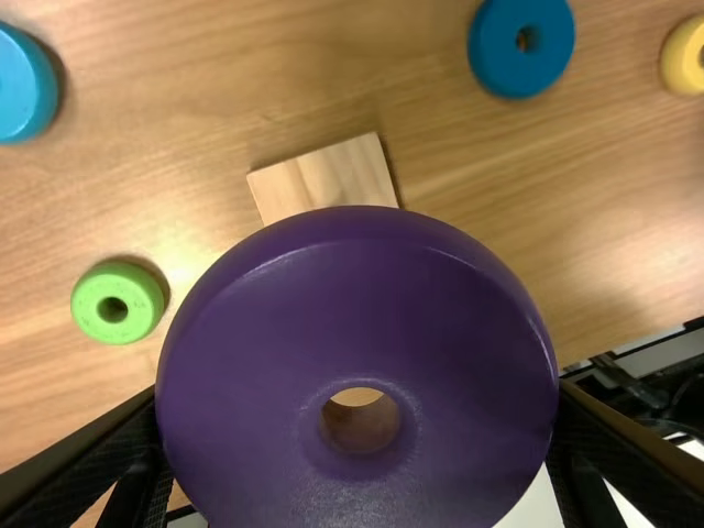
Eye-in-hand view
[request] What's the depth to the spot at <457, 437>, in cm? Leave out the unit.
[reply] 7.7
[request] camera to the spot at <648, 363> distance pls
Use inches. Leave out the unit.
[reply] 15.6
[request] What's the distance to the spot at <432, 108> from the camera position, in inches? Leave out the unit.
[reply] 11.1
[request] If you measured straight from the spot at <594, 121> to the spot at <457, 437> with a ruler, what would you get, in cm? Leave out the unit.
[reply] 30.2
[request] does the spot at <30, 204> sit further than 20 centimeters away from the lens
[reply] yes
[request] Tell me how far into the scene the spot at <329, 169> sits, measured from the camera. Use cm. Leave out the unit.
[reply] 26.5
